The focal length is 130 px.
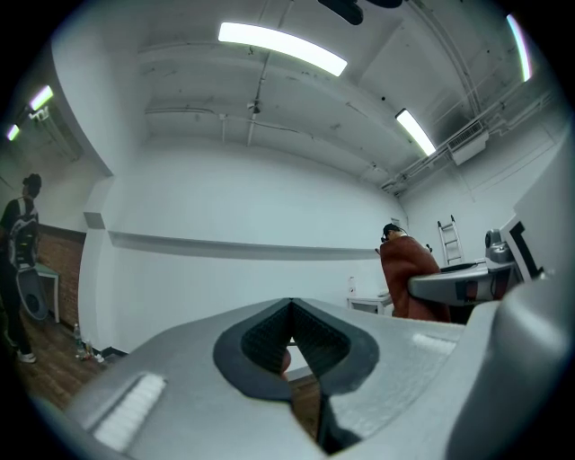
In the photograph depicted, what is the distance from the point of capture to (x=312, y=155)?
83.05 inches

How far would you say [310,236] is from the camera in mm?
1639

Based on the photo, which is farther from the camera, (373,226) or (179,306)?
(373,226)

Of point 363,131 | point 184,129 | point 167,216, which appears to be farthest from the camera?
point 363,131

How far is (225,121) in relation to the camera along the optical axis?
1382mm

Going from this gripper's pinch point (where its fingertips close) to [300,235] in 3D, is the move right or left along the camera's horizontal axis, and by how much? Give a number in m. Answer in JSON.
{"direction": "right", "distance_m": 0.129}

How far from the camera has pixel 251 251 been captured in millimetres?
1479

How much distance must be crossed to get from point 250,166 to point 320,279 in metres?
1.751

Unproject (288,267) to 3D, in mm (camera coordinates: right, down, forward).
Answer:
(-1, 440, 1566)

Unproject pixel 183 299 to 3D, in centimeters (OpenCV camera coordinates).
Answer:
(-104.0, 68.8, 105.3)

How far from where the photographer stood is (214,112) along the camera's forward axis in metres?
1.273

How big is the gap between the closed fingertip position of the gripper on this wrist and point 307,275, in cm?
159.8

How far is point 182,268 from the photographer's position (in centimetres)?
115.2

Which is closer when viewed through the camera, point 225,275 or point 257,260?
point 225,275

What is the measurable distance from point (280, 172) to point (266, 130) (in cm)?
66.7

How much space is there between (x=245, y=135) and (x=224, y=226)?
1.397 m

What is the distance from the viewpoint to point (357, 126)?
171.2 cm

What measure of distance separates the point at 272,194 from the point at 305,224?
550mm

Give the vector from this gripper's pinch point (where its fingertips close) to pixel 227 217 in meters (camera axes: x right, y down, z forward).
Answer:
(-0.656, -0.185, 1.248)

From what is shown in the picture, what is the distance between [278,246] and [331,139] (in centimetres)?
185.0

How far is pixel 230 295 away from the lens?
4.078ft

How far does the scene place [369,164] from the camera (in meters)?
2.105

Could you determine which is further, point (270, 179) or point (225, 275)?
point (270, 179)

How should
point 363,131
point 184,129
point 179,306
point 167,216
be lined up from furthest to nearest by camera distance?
point 363,131 > point 184,129 > point 167,216 > point 179,306

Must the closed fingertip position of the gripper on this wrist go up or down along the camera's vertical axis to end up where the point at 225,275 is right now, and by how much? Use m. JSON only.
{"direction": "down", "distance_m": 0.418}

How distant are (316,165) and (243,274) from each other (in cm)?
201.7

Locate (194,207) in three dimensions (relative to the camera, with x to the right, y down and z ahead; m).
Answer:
(-1.005, -0.247, 1.261)
